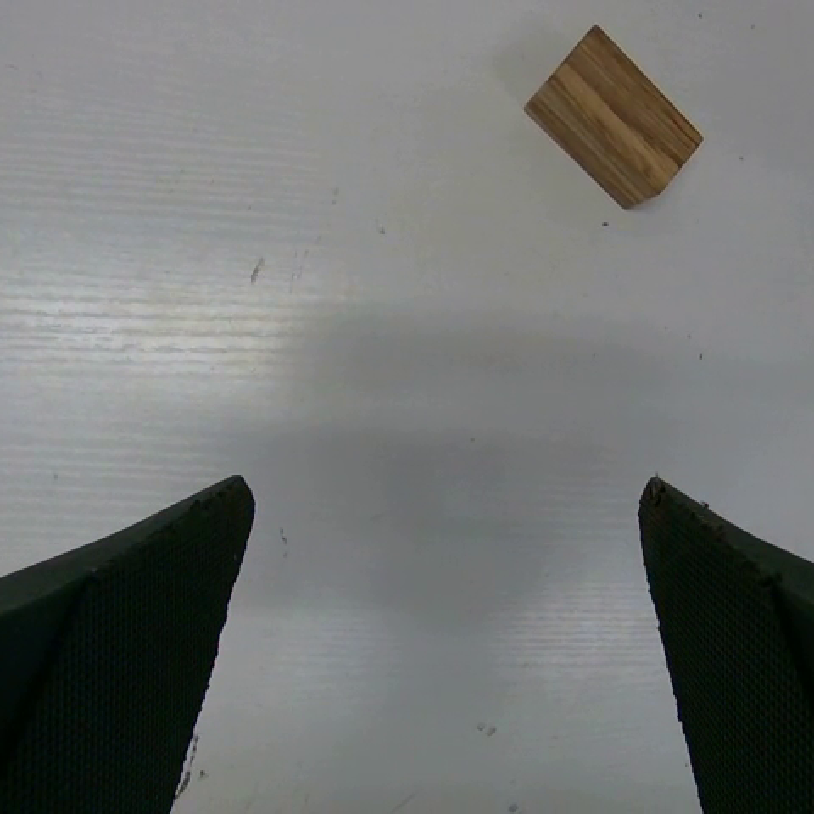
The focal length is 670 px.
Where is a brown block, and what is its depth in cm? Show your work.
Location: (597, 105)
Opposite edges: (559, 67), (671, 178)
Size in the image = sqrt((671 - 559)^2 + (178 - 67)^2) = 158 px
Actual size ≈ 5.8 cm
Distance = focal length * actual size / size in the image = 670 * 5.8 / 158 = 24.6 cm
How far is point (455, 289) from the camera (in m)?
0.266
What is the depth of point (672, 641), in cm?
12.6
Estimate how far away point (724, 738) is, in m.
0.101
